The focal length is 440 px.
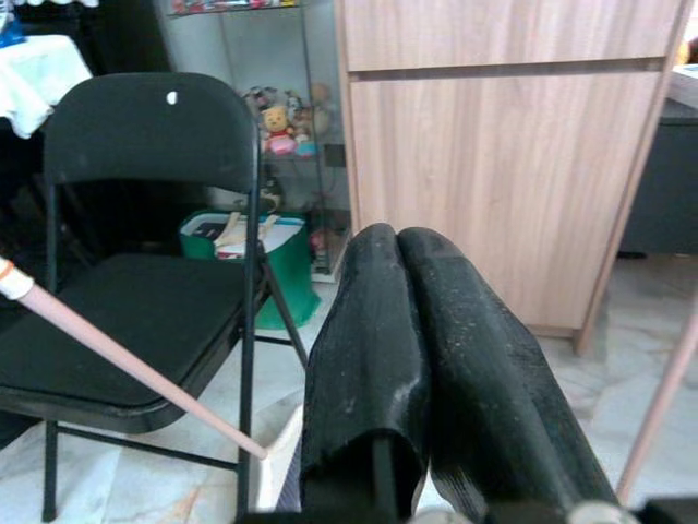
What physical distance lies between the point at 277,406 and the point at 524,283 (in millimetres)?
652

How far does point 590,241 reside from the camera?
94.3 cm

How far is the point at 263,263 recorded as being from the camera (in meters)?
0.78

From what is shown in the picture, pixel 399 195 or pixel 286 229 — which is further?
pixel 286 229

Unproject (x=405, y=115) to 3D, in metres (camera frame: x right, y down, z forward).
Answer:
(0.111, -0.283, 0.883)

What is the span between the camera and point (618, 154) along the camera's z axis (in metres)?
0.83

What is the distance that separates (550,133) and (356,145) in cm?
38.0

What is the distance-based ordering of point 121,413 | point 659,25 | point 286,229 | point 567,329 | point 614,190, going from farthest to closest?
point 286,229 > point 567,329 > point 614,190 > point 659,25 > point 121,413

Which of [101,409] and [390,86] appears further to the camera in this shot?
[390,86]

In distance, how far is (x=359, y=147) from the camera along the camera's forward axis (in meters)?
0.94

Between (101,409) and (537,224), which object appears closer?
(101,409)

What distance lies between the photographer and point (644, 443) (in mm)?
607

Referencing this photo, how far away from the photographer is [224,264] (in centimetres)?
86.9

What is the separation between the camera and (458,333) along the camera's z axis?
6.2 centimetres

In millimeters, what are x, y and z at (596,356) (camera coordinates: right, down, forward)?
(621, 248, 1115)

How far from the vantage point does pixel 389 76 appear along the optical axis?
0.85 meters

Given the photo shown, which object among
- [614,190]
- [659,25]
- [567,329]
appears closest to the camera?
[659,25]

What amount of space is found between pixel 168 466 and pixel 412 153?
0.85 m

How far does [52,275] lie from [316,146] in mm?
698

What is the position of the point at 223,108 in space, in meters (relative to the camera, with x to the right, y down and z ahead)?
(-0.204, -0.240, 0.715)

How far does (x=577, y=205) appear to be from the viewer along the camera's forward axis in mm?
906

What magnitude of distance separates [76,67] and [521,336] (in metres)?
1.34

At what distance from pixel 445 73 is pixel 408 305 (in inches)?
33.75
